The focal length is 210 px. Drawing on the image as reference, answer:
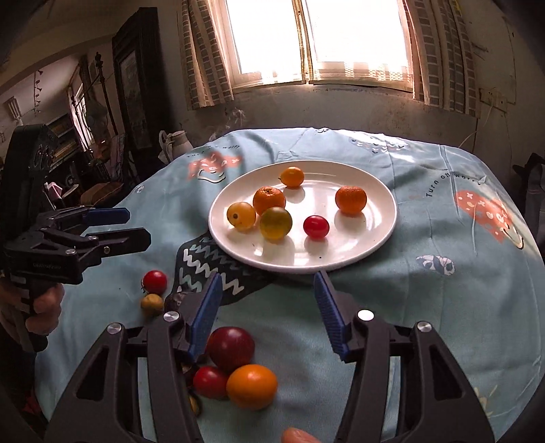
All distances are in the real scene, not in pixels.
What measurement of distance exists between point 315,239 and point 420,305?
145 mm

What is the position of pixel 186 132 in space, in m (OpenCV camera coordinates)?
(-0.662, -0.711, 1.449)

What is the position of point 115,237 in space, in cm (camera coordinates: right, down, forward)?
(-11.2, 1.1, 12.1)

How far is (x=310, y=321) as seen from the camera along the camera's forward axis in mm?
173

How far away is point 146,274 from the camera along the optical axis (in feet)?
0.717

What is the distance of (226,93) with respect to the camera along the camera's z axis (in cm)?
103.6

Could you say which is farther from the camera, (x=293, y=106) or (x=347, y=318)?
(x=293, y=106)

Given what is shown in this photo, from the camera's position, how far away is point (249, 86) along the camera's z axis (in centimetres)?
103.0

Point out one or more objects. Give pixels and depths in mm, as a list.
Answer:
- white plate [358,252]: 199 mm
- dark red fruit [231,348]: 138 mm
- green-yellow fruit [276,223]: 239 mm
- spotted yellow fruit [241,215]: 264 mm

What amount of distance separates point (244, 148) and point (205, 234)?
0.302 m

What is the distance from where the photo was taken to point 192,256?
0.257 metres

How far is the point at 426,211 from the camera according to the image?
0.240m

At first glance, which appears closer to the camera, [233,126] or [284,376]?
[284,376]

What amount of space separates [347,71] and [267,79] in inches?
17.36

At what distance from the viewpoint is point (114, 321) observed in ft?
0.624

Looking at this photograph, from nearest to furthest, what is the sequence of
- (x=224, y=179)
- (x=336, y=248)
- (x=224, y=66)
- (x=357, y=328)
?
(x=357, y=328) → (x=336, y=248) → (x=224, y=179) → (x=224, y=66)

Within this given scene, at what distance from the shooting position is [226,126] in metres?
1.132

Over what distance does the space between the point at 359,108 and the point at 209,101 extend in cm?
82.9
